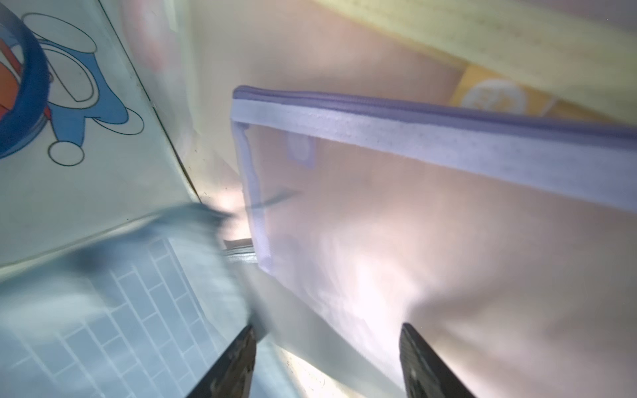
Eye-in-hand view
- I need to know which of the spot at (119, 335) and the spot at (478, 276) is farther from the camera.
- That's the spot at (119, 335).
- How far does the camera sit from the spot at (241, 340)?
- It's about 8.3 centimeters away.
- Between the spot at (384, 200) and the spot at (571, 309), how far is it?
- About 6.5 centimeters.
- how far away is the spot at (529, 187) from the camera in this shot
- 6.4 centimeters from the camera.
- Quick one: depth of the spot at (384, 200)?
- Roughly 9.6 centimeters from the viewpoint.
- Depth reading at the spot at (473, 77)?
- That's 6.3 centimeters.
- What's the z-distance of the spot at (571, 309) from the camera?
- 6.8 centimeters, roughly.
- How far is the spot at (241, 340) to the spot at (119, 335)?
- Roughly 73.9 centimeters.
